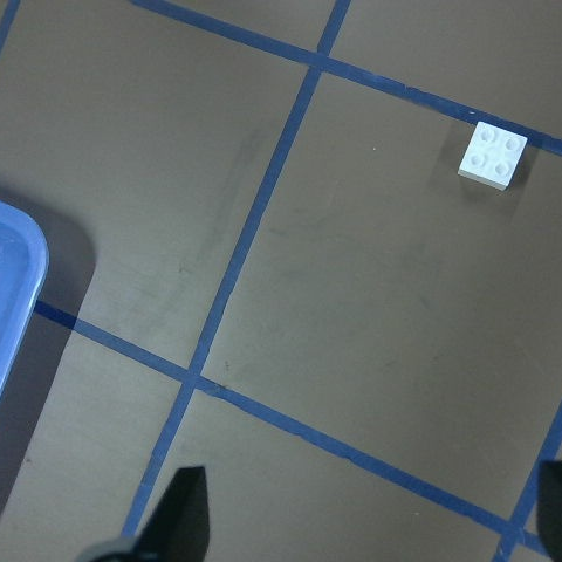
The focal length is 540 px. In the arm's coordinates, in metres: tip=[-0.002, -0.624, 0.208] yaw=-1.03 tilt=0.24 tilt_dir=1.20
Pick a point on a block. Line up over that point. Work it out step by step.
Block: at (492, 157)
Where the gripper would land: (394, 390)
Error right in the image: about 0.065 m
Error up in the image: about 0.147 m
Image right, in the arm's axes = (cos(yaw), sin(yaw)) = (cos(-1.03), sin(-1.03)) = (0.515, -0.857)
Image up, in the arm's axes = (-sin(yaw), cos(yaw)) = (0.857, 0.515)
Move = error right * image right + error up * image up = 0.065 * (0.515, -0.857) + 0.147 * (0.857, 0.515) = (0.159, 0.020) m
Goal = tip + move = (-0.002, -0.624) + (0.159, 0.020) = (0.157, -0.604) m
Distance to move = sqrt(0.159^2 + 0.020^2) = 0.160 m
Lined up to begin with (within 0.02 m)? 0.160 >= 0.02, so no
